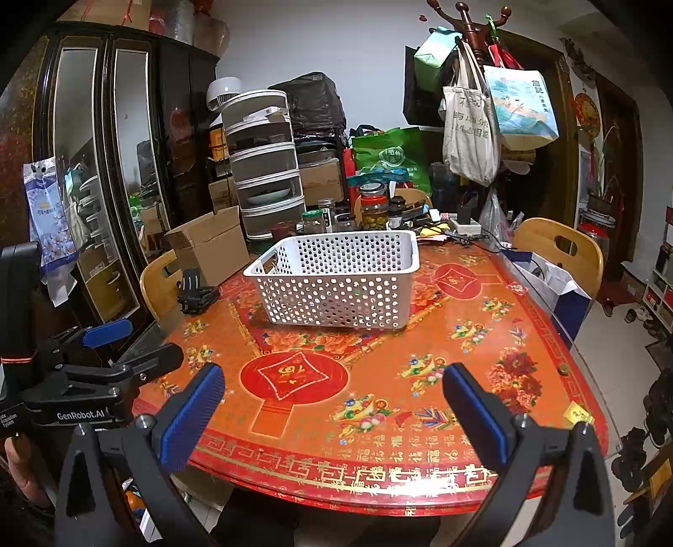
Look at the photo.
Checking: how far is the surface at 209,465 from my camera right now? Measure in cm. 25.5 cm
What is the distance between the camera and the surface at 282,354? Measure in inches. 17.4 in
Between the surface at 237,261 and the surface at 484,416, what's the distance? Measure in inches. 32.6 in
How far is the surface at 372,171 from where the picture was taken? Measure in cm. 120.4 cm
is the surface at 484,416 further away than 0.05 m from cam Yes
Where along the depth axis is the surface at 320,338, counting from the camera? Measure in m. 0.470 m
